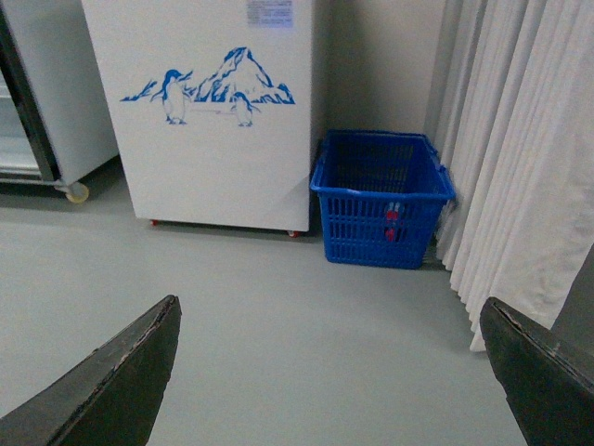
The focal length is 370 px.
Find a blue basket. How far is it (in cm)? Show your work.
Pixel: (393, 218)
Opposite edges: (318, 194), (444, 204)
Apparent span = √((444 - 318)² + (204 - 194)²) = 126 px
True span ≈ 29.3 cm
Depth = focal length × true span / apparent span = 370 × 29.3 / 126 = 86.0 cm
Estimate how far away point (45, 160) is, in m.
1.089
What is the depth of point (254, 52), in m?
0.799
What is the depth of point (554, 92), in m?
0.514
